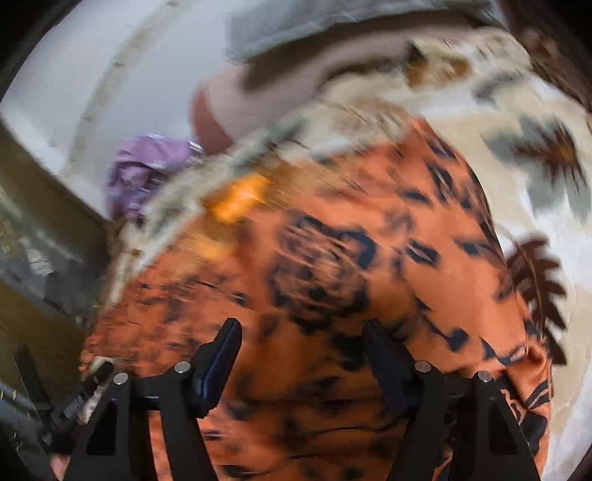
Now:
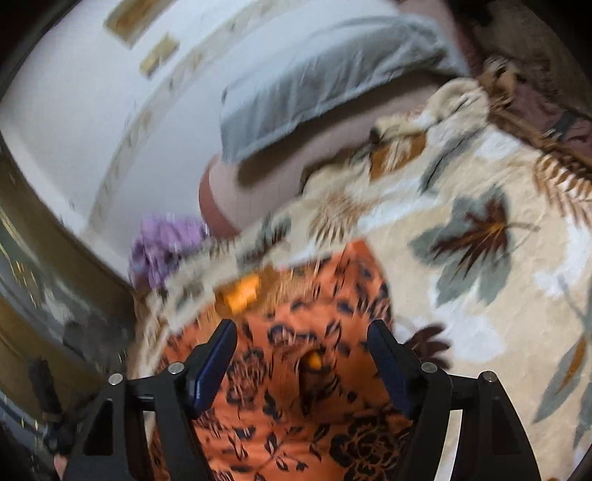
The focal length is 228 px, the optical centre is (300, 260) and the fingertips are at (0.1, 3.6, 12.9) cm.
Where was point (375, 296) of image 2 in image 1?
[466, 181]
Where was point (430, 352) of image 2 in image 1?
[538, 268]
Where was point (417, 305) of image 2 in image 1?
[511, 207]
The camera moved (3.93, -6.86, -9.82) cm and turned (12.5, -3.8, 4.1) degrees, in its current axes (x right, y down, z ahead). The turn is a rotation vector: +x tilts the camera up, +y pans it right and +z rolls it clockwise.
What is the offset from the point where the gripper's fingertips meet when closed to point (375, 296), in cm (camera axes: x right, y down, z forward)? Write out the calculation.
Match in image 1: (466, 181)
Lens distortion: too large to triangulate
Depth: about 21.3 cm
Right of the camera: about 7.4 cm
Down from the camera: about 3.5 cm
Offset = (right, down, depth) - fingertips = (7.4, 3.5, 21.3) - (0.1, 3.6, 12.9) = (7.3, -0.1, 8.4) cm
Would the fingertips close on that exact spot? no
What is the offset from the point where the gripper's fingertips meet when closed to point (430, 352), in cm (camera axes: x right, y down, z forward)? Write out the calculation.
Match in image 1: (538, 268)
Lens distortion: too large to triangulate
Depth: about 16.6 cm
Right of the camera: about 11.5 cm
Down from the camera: about 8.1 cm
Offset = (right, down, depth) - fingertips = (11.5, 8.1, 16.6) - (0.1, 3.6, 12.9) = (11.4, 4.5, 3.7) cm
Would the fingertips close on that exact spot? no
